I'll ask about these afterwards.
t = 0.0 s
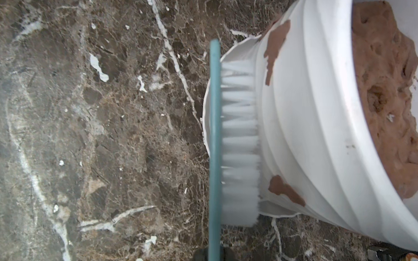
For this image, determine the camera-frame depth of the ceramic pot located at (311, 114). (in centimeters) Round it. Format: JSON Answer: {"value_cm": 10}
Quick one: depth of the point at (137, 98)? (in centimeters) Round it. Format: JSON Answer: {"value_cm": 23}
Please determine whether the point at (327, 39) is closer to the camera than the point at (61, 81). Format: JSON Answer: {"value": true}
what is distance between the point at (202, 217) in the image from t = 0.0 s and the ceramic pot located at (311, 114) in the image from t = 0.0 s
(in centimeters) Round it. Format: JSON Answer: {"value_cm": 18}
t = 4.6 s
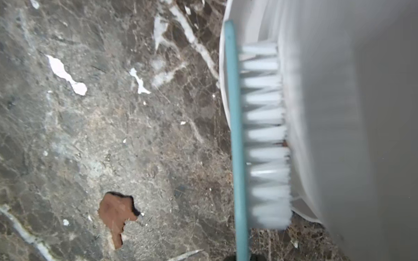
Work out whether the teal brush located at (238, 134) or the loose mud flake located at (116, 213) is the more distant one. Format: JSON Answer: {"value": "loose mud flake"}
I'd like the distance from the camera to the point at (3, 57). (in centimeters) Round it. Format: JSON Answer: {"value_cm": 17}
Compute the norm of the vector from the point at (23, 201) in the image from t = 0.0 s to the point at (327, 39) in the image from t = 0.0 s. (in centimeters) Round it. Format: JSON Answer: {"value_cm": 26}
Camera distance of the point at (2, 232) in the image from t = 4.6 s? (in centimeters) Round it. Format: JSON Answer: {"value_cm": 19}
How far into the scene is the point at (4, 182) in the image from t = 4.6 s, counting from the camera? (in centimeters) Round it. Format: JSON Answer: {"value_cm": 18}
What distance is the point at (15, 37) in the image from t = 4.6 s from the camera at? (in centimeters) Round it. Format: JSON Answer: {"value_cm": 17}
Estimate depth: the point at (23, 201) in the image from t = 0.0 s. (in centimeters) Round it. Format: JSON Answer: {"value_cm": 19}
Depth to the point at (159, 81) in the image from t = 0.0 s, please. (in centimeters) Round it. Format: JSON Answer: {"value_cm": 24}
